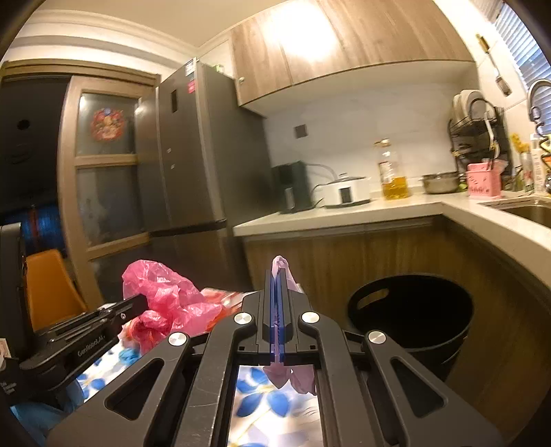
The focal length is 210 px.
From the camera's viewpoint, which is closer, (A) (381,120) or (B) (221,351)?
(B) (221,351)

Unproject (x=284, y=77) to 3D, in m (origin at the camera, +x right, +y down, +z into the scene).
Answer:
(0.065, -0.861, 1.026)

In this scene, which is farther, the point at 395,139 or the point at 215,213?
the point at 395,139

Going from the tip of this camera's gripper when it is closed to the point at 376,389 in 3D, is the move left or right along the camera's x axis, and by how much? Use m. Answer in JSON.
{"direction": "right", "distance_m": 0.032}

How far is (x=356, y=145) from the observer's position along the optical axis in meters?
1.264

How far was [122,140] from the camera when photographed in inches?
48.13

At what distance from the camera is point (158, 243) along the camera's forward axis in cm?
127.9

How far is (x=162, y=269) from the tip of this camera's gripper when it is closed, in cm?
15.7

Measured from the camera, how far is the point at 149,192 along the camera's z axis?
4.029 ft

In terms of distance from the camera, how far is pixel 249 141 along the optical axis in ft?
4.301

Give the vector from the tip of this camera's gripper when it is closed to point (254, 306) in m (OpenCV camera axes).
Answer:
(-0.010, 0.001, -0.035)

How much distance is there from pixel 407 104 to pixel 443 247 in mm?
982

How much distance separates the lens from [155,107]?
1075mm

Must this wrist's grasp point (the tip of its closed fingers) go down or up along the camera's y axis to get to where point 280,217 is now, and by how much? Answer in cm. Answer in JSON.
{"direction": "up", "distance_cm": 7.9}

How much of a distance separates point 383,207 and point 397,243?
0.161 meters

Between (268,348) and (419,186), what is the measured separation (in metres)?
1.422

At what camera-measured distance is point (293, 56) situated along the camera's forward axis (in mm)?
965

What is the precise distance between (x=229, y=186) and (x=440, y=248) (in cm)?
106.1

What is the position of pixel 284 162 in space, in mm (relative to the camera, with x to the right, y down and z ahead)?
(81, -460, 1507)

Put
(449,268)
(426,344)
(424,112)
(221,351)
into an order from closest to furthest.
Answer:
(221,351) < (426,344) < (449,268) < (424,112)

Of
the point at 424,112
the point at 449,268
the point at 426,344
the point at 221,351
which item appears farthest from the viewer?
the point at 424,112

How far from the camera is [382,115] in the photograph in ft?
3.725

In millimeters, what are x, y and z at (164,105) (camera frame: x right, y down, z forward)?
(-665, -734, 1026)

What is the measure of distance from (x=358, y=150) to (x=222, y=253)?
3.446 ft

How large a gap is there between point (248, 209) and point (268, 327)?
3.861ft

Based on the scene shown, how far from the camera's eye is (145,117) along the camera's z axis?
3.750 feet

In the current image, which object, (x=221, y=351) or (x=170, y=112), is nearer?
(x=221, y=351)
